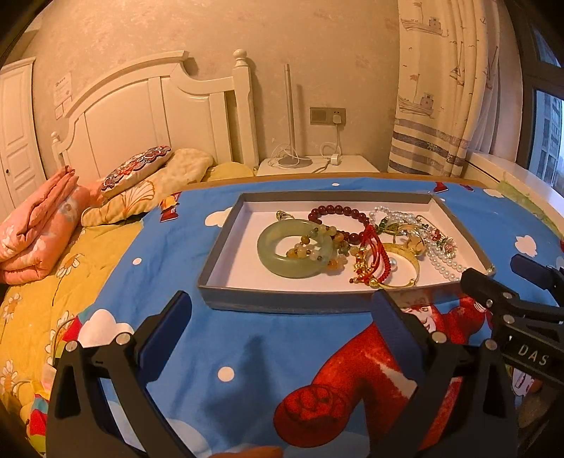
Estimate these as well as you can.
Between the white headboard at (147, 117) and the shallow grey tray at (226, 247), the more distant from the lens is the white headboard.
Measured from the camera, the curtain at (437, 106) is 55.2 cm away.
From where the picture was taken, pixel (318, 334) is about 15.7 cm away.
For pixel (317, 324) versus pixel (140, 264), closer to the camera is pixel (317, 324).
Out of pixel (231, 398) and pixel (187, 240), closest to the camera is pixel (231, 398).
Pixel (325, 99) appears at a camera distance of 88.0 cm.
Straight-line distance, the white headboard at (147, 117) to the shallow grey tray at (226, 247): 108.0 cm.
